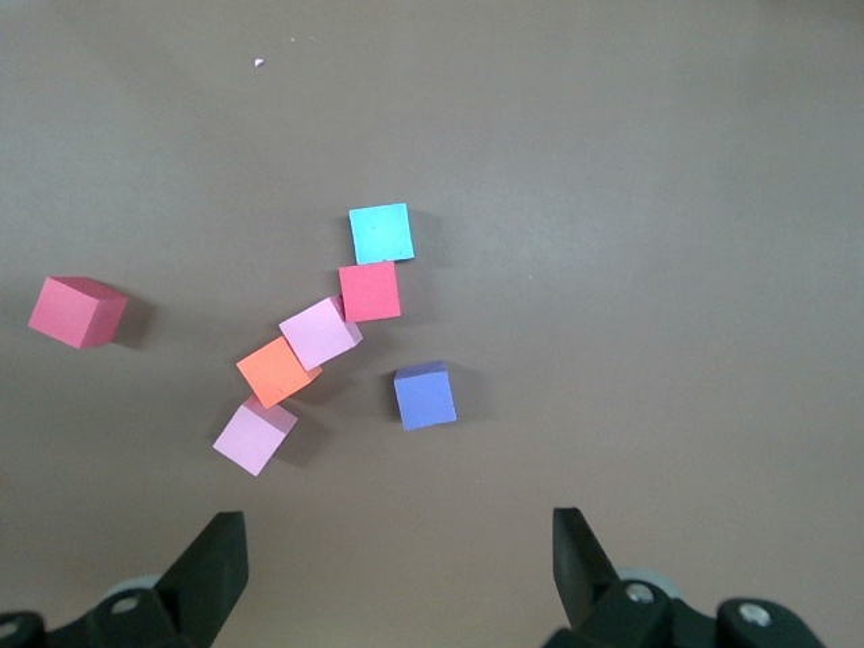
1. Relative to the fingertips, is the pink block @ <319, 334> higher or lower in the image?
higher
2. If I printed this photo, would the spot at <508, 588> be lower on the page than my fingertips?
yes
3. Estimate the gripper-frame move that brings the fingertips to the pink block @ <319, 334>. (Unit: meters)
left by 0.111 m / up by 0.004 m / forward by 0.407 m
